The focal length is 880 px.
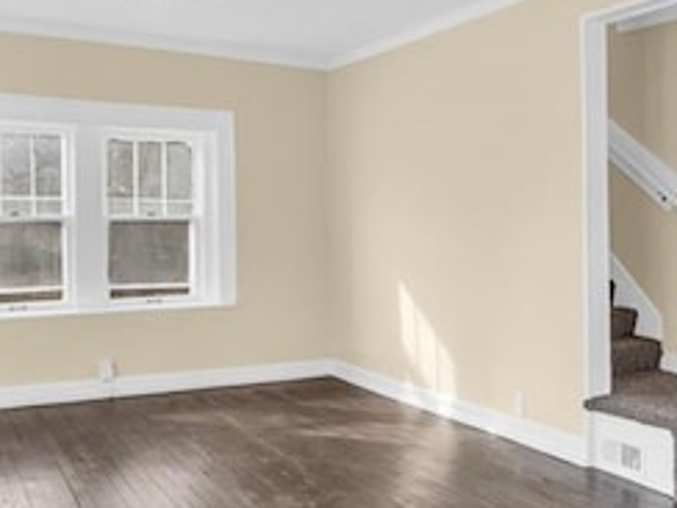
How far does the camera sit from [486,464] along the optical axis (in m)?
4.80

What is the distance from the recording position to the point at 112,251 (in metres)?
7.04

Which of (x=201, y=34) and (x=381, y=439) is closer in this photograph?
(x=381, y=439)

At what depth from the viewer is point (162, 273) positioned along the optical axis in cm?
720

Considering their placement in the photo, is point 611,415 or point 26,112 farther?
point 26,112

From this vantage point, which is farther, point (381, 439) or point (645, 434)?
point (381, 439)

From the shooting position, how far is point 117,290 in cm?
705

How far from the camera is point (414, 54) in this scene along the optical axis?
6270mm

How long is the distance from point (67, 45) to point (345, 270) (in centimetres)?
261

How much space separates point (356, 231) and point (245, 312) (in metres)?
1.10

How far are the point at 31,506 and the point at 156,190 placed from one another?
10.1 ft

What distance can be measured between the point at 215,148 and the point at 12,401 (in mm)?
2287

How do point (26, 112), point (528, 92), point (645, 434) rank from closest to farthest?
point (645, 434), point (528, 92), point (26, 112)

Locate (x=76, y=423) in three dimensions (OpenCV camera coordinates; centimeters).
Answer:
(-164, 109, 624)

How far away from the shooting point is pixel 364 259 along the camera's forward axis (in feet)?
23.2

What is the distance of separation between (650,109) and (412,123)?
1725 millimetres

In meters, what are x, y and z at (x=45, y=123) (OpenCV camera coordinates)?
(-1.99, -0.93, 6.73)

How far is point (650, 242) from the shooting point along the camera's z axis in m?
5.58

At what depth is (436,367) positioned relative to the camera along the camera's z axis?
6.10 metres

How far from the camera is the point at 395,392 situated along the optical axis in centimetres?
665

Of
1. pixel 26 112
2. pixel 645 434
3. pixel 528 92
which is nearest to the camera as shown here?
pixel 645 434

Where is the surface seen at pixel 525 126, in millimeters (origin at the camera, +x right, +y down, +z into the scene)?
(1108, -760, 5064)

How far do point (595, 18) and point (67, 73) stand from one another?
3.96 metres
